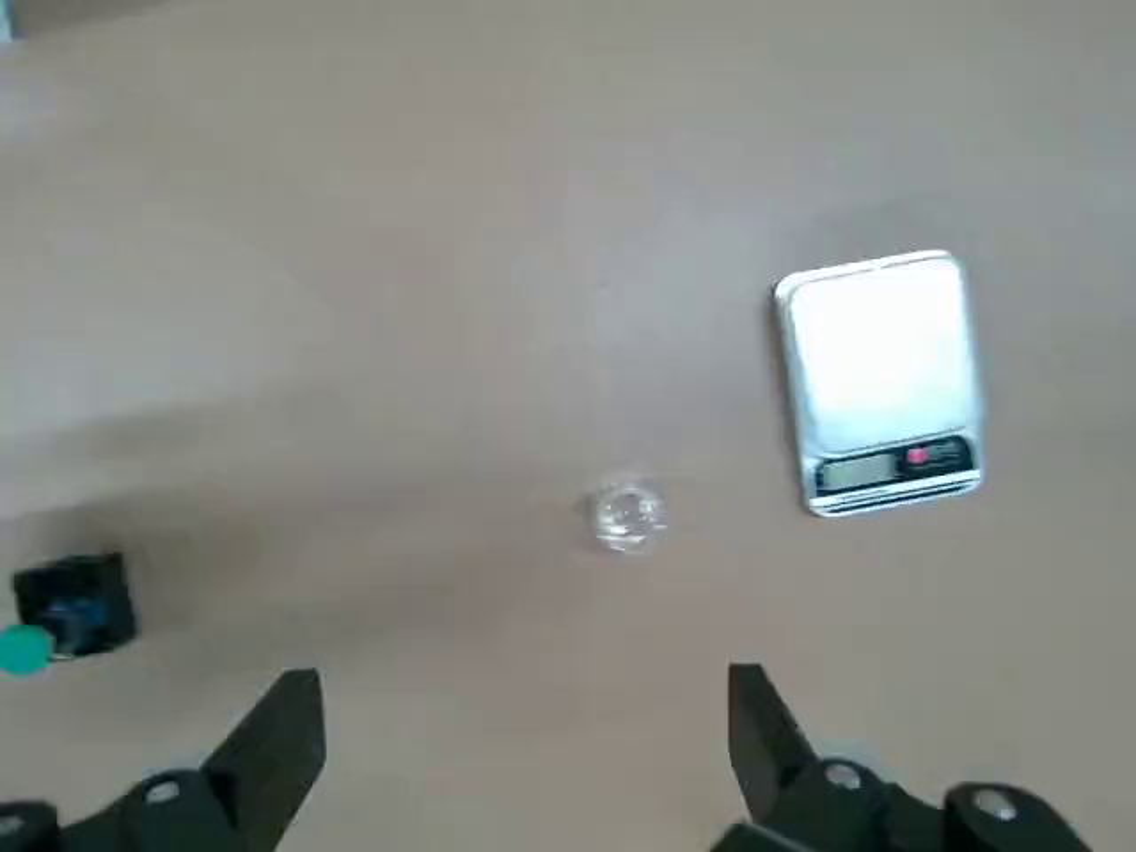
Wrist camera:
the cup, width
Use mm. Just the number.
62
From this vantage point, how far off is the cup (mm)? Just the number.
584
